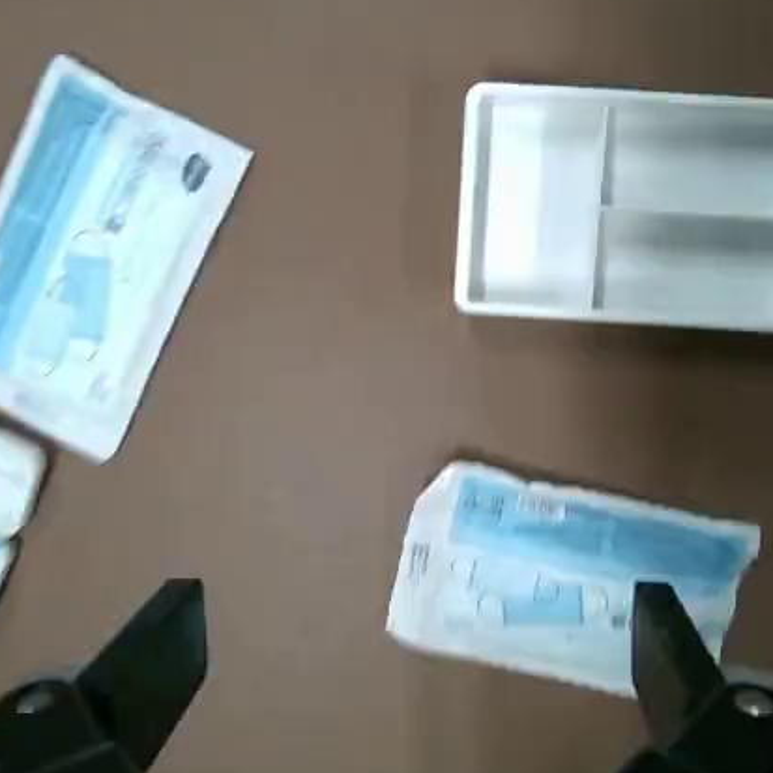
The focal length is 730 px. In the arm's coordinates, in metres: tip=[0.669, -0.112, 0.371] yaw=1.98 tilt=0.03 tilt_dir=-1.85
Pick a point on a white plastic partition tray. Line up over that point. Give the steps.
White plastic partition tray: pixel (635, 206)
Spot straight below the gripper: (470, 373)
Gap right in the picture ≈ 0.112 m
Gap up in the picture ≈ 0.114 m
Picture right, in the arm's axes = (cos(yaw), sin(yaw)) = (cos(1.98), sin(1.98)) = (-0.398, 0.917)
Picture up, in the arm's axes = (-sin(yaw), cos(yaw)) = (-0.917, -0.398)
Move = gap right × picture right + gap up × picture up = 0.112 × (-0.398, 0.917) + 0.114 × (-0.917, -0.398) = (-0.149, 0.057) m
Goal = tip + move = (0.669, -0.112) + (-0.149, 0.057) = (0.520, -0.055) m
Length of the move = √((-0.149)² + 0.057²) = 0.160 m
Lined up already (within 0.02 m)? 0.160 ≥ 0.02, so no
